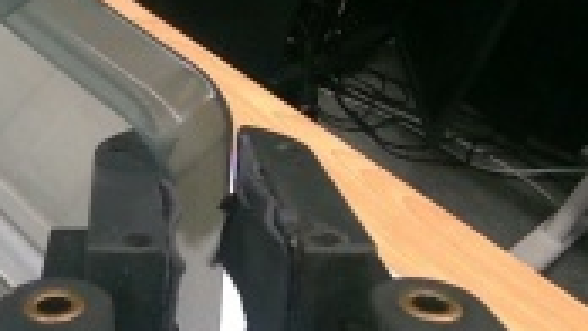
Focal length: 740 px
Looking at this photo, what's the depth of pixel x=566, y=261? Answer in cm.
165.5 centimeters

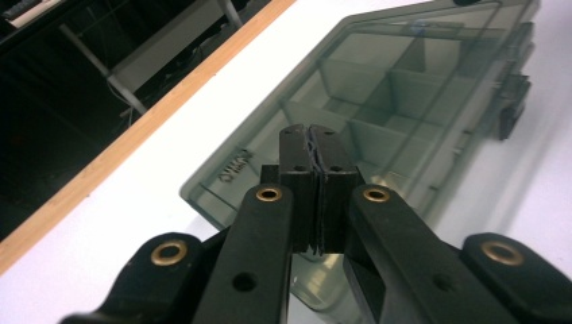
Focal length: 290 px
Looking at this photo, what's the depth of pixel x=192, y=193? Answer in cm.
18.7 centimeters

